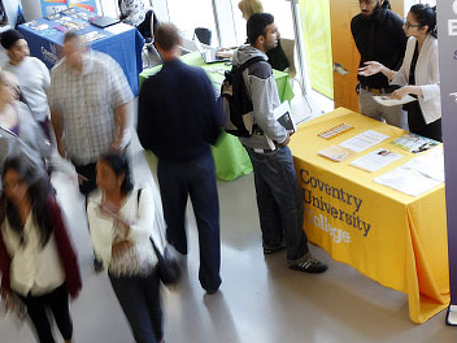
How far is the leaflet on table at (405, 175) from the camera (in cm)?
430.1
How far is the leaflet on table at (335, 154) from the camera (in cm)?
468.4
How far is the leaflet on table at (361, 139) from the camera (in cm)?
478.9
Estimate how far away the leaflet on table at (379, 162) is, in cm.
452.7
